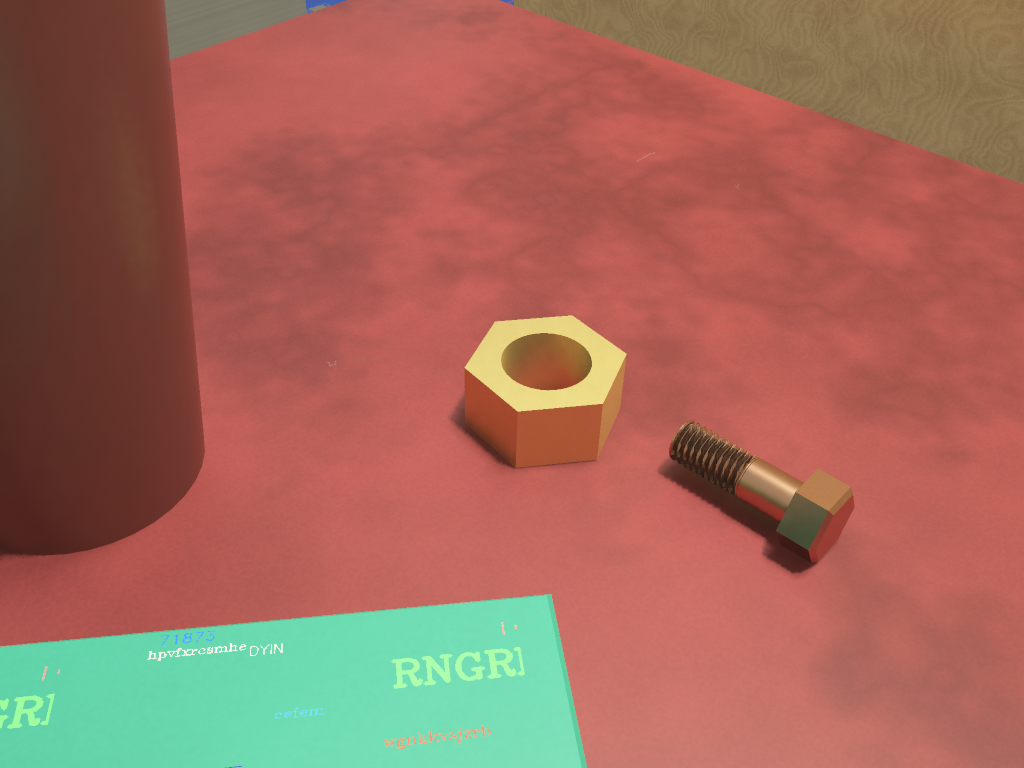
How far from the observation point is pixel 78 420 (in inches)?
7.36

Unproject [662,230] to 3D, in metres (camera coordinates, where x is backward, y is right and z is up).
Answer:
(-0.309, 0.045, 0.046)

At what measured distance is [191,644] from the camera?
13.9 cm

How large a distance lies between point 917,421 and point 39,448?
7.50 inches

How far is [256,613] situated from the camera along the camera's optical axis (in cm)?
19.9

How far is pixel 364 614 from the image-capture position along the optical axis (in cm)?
14.4

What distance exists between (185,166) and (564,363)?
159mm

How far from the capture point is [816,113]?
1.220 ft

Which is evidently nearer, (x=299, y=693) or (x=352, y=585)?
(x=299, y=693)

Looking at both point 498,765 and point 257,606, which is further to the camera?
point 257,606

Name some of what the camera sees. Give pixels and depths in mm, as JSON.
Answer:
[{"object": "bolt", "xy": [770, 490], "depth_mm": 212}]

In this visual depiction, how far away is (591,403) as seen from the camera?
0.730 ft

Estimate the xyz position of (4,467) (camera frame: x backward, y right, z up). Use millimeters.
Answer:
(-189, -92, -15)

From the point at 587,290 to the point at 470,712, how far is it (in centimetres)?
16.8

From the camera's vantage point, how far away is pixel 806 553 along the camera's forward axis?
20.8 centimetres

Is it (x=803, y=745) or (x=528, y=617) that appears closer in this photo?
(x=528, y=617)

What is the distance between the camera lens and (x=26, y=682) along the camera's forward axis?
134 mm

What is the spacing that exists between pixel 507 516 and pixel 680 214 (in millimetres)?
135
